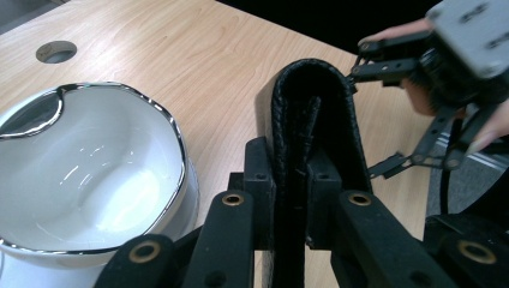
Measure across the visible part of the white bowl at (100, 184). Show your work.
Physical size ≈ 12.9 cm
Opposite edges: (99, 83), (99, 264)
Size in pixels = 264 - 83 = 181 px
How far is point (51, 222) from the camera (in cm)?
20.2
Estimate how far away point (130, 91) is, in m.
0.21
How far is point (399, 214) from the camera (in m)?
0.28
